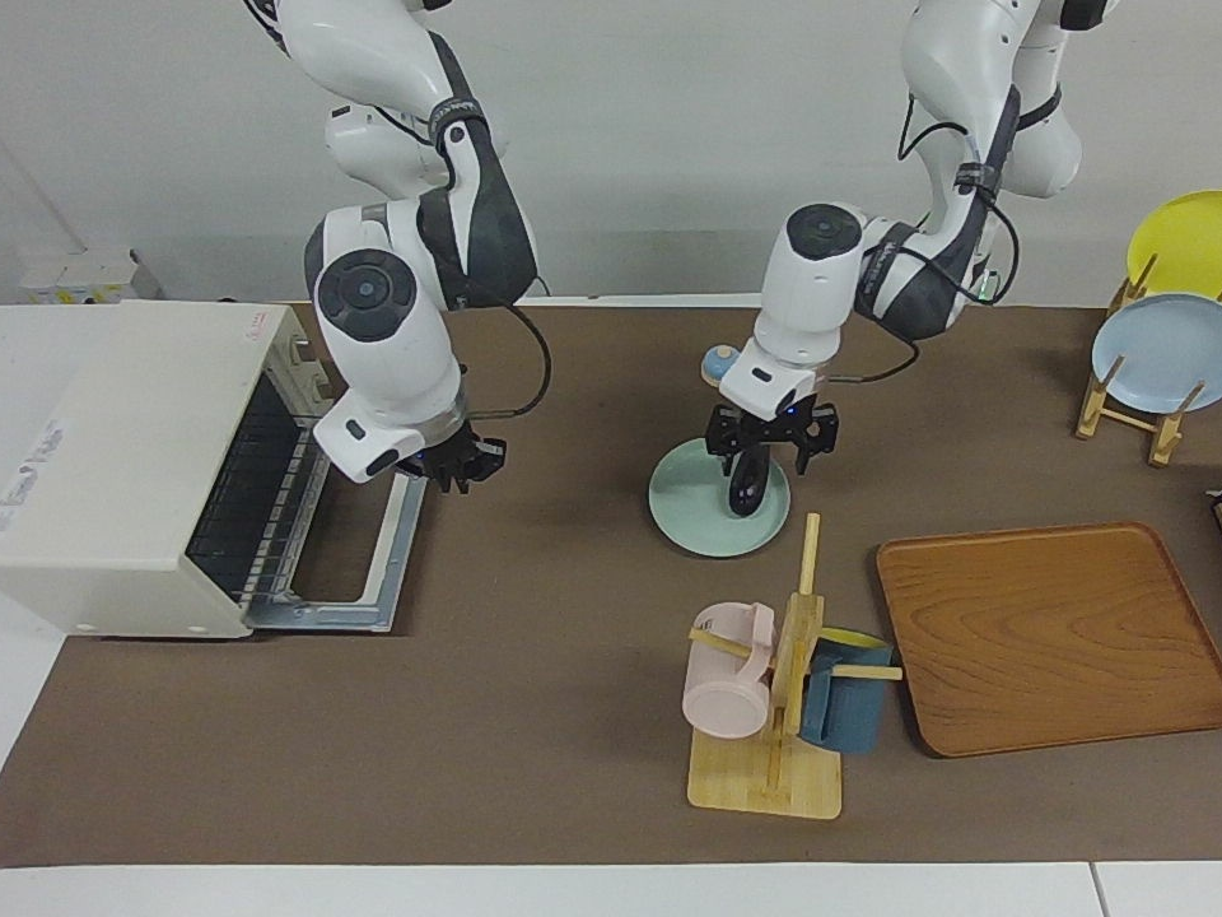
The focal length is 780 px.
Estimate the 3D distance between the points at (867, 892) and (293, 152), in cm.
174.3
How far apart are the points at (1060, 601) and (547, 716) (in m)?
0.622
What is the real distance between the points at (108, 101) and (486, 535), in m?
1.343
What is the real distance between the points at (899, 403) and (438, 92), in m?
0.730
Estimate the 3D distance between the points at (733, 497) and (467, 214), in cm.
50.0
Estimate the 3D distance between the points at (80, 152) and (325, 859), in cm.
164.6
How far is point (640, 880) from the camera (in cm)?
77.4
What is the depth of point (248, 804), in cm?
80.9
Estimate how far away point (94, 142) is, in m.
1.624
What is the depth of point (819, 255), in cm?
69.5
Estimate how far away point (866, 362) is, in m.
1.184
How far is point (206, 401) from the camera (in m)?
0.856
